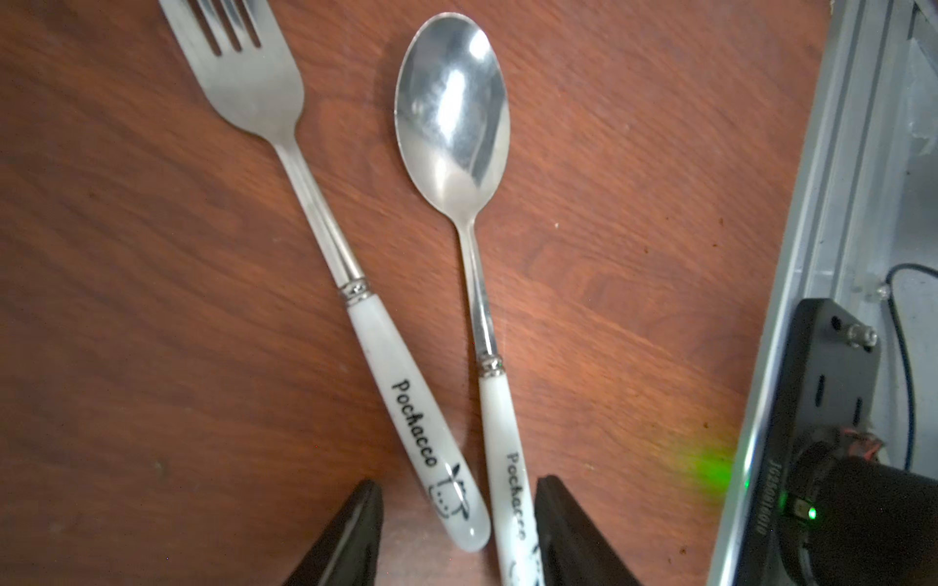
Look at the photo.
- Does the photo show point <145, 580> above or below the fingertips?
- below
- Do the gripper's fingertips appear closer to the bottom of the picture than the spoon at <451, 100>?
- yes
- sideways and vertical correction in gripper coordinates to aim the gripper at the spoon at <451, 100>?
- left 0.4 cm, up 9.3 cm
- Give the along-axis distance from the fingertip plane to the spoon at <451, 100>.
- ~5.4 cm
